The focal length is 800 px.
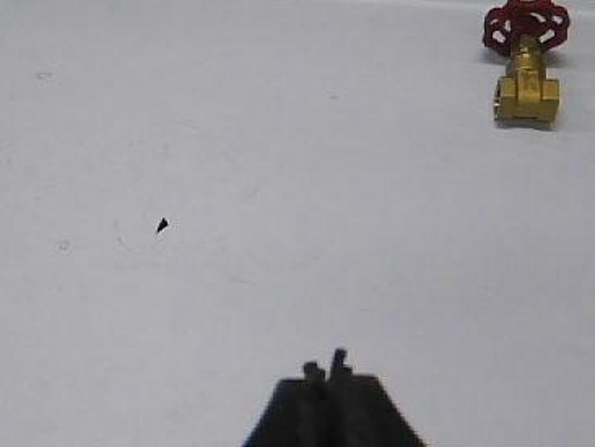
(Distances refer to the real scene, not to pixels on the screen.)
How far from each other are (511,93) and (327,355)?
197 mm

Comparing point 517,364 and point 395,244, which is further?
point 395,244

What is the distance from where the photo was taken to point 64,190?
453 millimetres

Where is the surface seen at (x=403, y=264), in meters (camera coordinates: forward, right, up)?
(0.415, 0.056, -0.021)

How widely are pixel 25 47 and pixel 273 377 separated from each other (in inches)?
11.69

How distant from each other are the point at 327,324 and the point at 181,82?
0.203 meters

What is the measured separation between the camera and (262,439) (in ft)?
0.332

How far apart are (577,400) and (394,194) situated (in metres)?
0.149

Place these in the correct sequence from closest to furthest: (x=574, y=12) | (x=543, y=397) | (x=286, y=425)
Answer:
(x=286, y=425)
(x=543, y=397)
(x=574, y=12)

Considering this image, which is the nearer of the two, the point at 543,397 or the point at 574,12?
the point at 543,397

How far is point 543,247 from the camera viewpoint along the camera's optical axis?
419 mm

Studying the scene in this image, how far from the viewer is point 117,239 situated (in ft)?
1.407

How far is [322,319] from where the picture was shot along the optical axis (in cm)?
39.4

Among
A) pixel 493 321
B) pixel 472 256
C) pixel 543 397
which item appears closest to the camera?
pixel 543 397

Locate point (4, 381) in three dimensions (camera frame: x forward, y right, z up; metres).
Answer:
(0.376, -0.136, -0.074)

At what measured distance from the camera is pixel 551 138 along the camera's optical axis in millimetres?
470

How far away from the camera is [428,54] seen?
522 mm

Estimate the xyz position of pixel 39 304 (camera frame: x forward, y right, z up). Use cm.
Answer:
(40.3, -12.9, -4.1)

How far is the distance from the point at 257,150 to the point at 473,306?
15.9 cm

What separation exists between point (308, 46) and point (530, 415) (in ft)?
0.934

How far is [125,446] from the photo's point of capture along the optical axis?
1.160ft

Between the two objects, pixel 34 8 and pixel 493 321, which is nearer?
pixel 493 321

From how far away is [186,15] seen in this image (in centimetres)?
55.3
